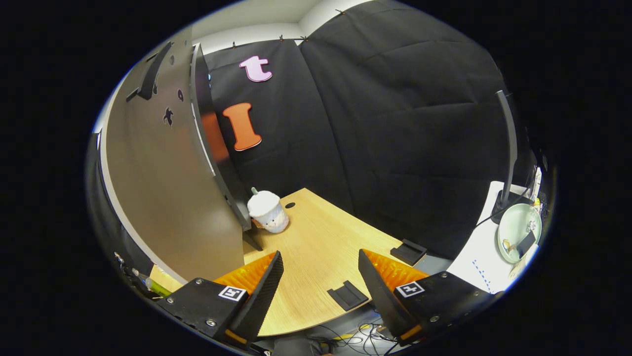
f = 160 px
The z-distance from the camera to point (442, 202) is 0.53 meters.
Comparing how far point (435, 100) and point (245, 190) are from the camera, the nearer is point (435, 100).
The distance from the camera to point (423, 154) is 0.55 meters.
